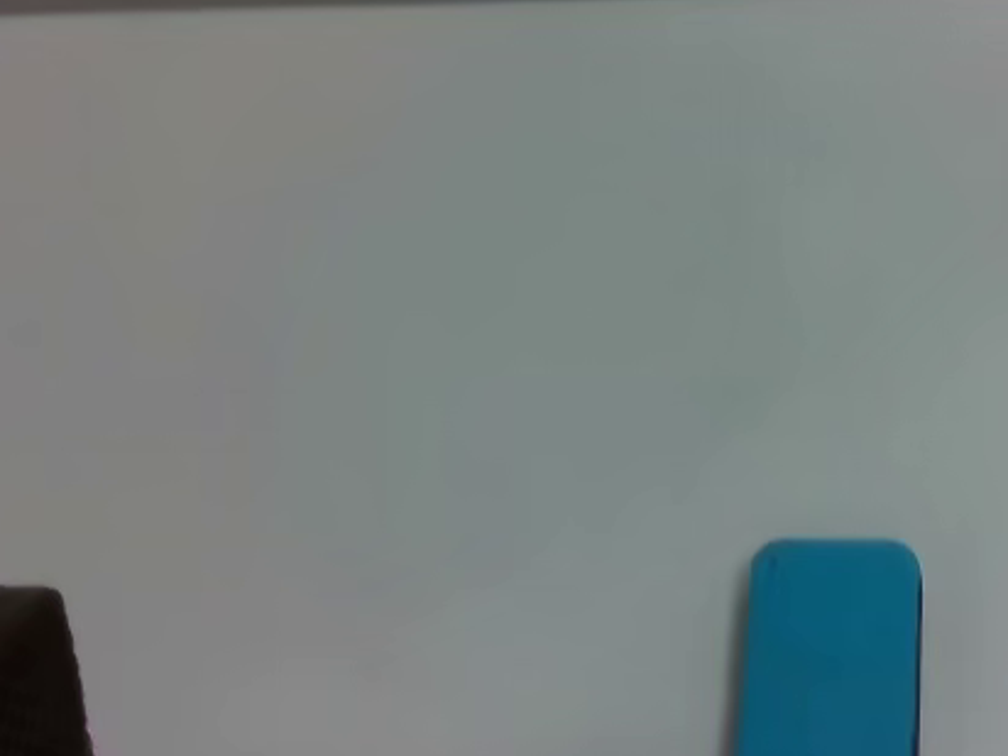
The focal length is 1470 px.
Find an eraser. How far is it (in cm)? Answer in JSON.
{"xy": [823, 749], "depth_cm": 42.3}
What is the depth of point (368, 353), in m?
0.576
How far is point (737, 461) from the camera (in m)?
0.511
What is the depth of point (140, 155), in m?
0.667
